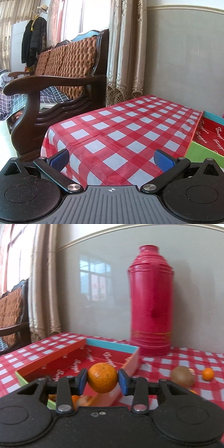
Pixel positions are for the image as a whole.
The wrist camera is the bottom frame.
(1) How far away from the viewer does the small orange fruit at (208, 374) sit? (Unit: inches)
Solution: 9.5 in
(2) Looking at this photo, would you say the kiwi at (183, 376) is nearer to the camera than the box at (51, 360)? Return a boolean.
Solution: true
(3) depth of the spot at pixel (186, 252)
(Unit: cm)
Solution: 37.6 cm
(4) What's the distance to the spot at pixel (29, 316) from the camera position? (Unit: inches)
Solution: 26.6 in
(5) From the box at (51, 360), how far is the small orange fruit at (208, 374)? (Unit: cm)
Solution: 39.0 cm
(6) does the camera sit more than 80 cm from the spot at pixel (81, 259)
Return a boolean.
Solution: false
